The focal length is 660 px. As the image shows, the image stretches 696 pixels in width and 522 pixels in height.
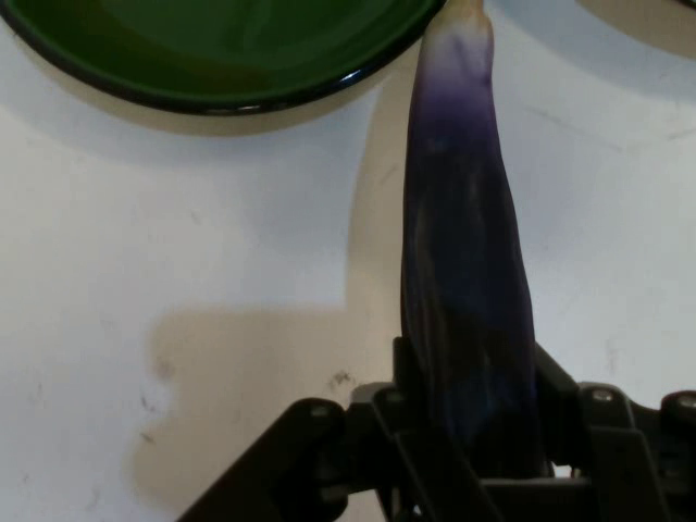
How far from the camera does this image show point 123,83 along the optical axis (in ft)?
0.822

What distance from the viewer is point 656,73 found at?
287 millimetres

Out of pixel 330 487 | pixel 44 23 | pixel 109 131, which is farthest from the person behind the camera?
pixel 109 131

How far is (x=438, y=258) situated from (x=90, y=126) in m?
0.189

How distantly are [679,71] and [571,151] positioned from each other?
6.0cm

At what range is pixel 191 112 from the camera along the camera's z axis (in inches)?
10.05

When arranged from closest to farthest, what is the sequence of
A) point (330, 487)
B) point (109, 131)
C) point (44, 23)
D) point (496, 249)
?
point (330, 487) < point (496, 249) < point (44, 23) < point (109, 131)

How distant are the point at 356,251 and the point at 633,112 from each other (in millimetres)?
134

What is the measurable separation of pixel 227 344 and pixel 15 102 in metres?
0.140

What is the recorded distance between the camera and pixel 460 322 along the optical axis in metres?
0.156

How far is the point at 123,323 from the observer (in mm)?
272

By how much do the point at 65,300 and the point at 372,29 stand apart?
0.170m

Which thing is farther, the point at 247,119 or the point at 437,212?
the point at 247,119

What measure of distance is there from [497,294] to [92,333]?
0.596 ft

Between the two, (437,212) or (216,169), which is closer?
(437,212)

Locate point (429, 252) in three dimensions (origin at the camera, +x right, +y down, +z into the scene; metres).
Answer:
(0.020, -0.002, 0.164)

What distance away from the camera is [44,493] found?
26.1 cm

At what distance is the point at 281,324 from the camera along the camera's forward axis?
270 mm

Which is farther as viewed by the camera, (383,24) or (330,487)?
(383,24)

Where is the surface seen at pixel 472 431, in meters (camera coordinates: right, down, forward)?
(0.028, 0.038, 0.148)

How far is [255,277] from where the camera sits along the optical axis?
27.4 cm

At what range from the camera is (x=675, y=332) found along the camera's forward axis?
0.883 feet

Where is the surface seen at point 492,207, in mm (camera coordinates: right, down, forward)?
(36, -13, 165)
